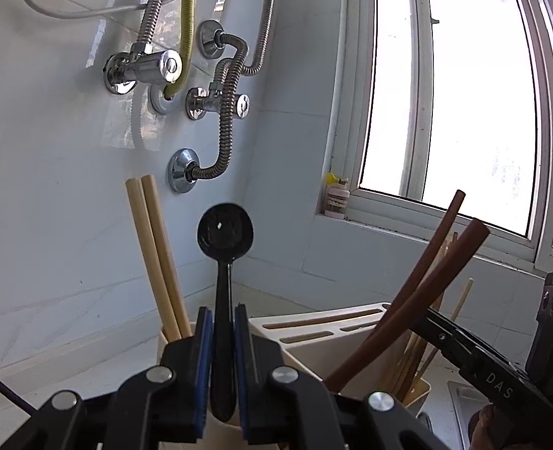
Q1. camera to the spot at pixel (127, 146) distance pls
Roughly is fine.
A1. I'd say 31 centimetres.

Q2. How far does the spot at pixel (12, 22) sit from the spot at pixel (385, 190)? Roughly is fine.
A2. Close to 67 centimetres.

Q3. quick q: the spot at pixel (226, 247) farther from cam than the spot at pixel (350, 203)? Yes or no?
A3. no

Q4. How far off is the spot at pixel (428, 230) from whoever took this picture? Roughly is fine.
A4. About 57 centimetres.

Q5. Depth-wise, the spot at pixel (54, 306) or the spot at pixel (12, 22): which comes first?
A5. the spot at pixel (12, 22)

Q6. Calculate the distance from the spot at pixel (350, 203) to the spot at pixel (428, 230). Roughly is fine.
A6. Straight line: 17 centimetres.

Q7. Depth to the spot at pixel (385, 190), please. Roughly is fine.
A7. The spot at pixel (385, 190) sits about 63 centimetres away.

